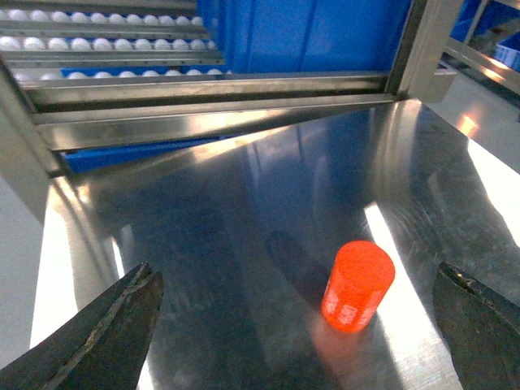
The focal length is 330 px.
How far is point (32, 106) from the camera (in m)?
0.429
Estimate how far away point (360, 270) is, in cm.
25.3
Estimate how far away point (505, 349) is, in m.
0.072
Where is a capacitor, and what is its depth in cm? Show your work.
Location: (357, 284)
Edge pixels: (330, 271), (380, 301)
Apparent span = √((380 − 330)² + (301 − 271)²) = 58 px
Real span ≈ 4.4 cm
Depth = focal length × real span ÷ apparent span = 330 × 4.4 ÷ 58 = 25.0 cm
